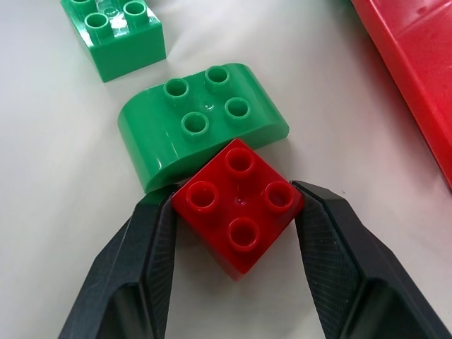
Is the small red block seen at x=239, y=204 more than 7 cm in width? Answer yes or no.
No
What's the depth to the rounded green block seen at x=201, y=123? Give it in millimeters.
93
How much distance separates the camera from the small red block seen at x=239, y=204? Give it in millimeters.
85
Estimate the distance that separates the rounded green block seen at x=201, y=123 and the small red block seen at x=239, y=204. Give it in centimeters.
3.0
